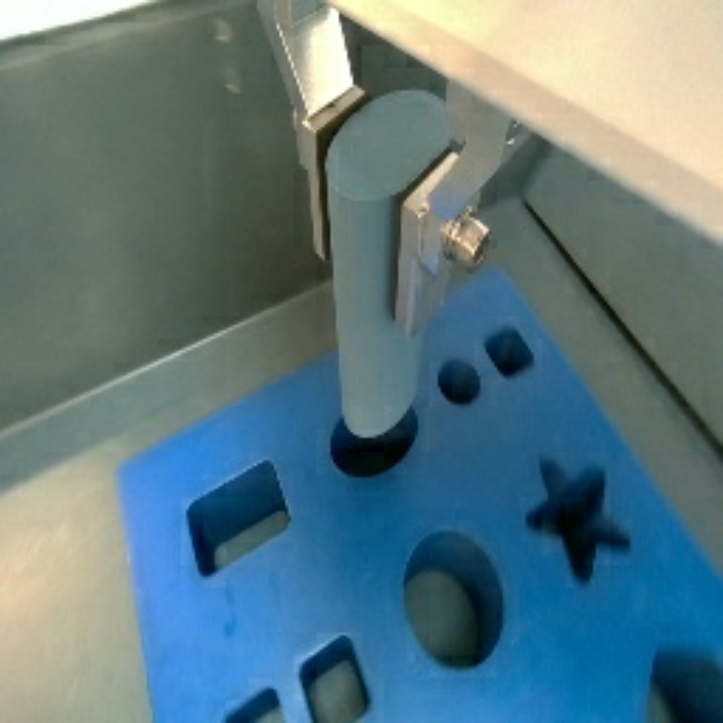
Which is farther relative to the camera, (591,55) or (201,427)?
(201,427)

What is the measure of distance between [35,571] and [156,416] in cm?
8.8

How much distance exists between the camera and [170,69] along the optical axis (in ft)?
0.751

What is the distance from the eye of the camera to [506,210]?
36.9cm

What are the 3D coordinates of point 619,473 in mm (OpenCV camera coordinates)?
(129, 41, 212)

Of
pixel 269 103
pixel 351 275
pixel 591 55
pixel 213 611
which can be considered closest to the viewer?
pixel 591 55

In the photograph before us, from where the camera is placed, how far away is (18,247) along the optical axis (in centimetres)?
23.4

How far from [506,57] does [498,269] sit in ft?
0.671

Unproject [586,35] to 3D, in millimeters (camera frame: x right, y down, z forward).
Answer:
(37, -39, 70)

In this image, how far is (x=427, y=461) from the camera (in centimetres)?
21.4

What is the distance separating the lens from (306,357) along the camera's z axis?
0.302m

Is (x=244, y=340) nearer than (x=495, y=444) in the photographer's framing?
No

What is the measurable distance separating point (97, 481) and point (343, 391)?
17.9 cm

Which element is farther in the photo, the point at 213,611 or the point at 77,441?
the point at 77,441

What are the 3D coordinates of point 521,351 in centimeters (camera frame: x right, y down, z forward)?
(9.6, -0.4, 25.1)

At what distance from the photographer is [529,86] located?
0.241 ft

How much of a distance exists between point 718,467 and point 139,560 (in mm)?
328

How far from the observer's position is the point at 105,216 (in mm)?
248

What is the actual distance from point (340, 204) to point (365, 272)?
1.7 cm

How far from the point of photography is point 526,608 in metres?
0.185

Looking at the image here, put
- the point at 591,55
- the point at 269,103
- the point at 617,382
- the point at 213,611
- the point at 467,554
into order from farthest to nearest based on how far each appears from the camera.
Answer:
the point at 617,382
the point at 269,103
the point at 467,554
the point at 213,611
the point at 591,55

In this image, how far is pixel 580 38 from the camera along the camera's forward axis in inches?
2.78

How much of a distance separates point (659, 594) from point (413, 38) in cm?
19.9
